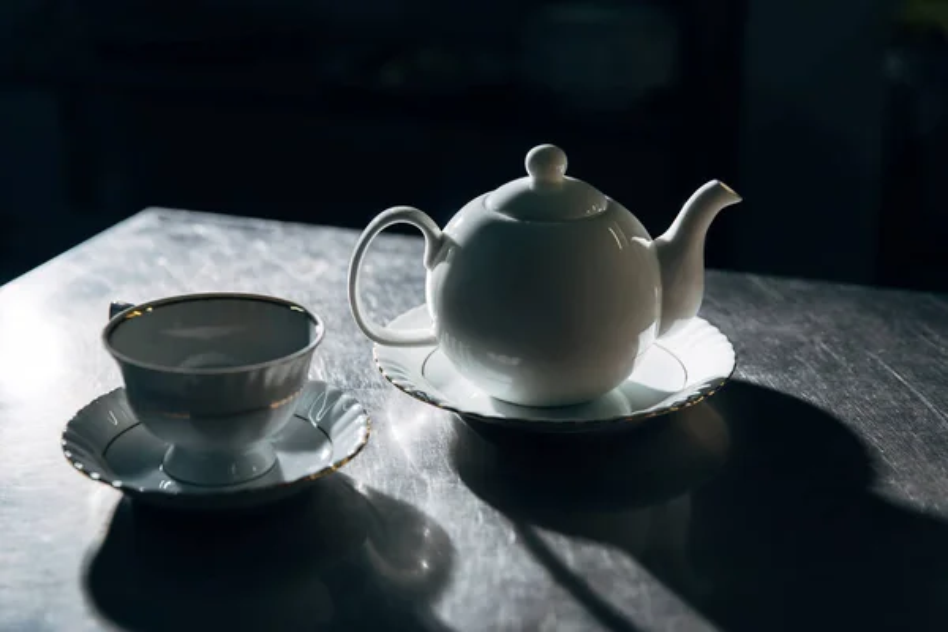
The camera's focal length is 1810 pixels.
camera-to-teapot spout distance (centimetres) = 91
the white teacup width estimate (centimetres) = 9
the white teapot real width (centimetres) = 17
the teacup rim length (centimetres) = 10
length of the teapot lid (centimetres) = 6
